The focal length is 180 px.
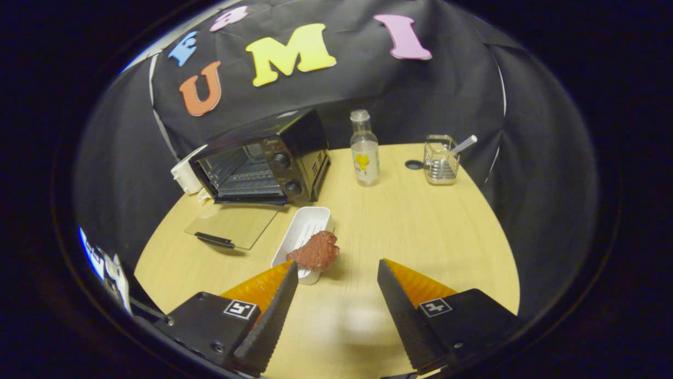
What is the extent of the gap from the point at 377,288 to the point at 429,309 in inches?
7.02

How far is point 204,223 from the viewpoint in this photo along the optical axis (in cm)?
41.6

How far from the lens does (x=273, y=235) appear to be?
33.8cm

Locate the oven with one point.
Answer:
(264,160)

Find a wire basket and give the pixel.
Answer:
(441, 160)

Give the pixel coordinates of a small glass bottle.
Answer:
(365, 150)

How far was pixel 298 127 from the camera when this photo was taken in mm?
346

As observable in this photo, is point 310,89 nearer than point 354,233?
No

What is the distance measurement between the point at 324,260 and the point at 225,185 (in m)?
0.44

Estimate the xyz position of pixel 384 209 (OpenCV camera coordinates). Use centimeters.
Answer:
(9.9, 4.6, 34.6)

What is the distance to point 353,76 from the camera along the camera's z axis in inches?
19.96

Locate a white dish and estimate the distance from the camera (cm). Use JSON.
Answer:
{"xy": [306, 228], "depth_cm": 32.3}

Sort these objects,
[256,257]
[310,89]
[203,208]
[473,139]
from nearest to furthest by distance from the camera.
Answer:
[473,139] → [256,257] → [203,208] → [310,89]

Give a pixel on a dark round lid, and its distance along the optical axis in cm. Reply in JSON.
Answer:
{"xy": [413, 164], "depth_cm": 45.8}

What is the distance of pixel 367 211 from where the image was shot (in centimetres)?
34.9

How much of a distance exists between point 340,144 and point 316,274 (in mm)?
589

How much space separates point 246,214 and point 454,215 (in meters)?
0.48

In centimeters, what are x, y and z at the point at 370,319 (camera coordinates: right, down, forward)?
(4.7, 19.6, 17.0)

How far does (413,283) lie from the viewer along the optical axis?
0.10 meters

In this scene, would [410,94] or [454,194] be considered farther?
[410,94]

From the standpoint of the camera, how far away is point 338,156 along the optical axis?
23.19 inches

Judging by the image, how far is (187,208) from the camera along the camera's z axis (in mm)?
511
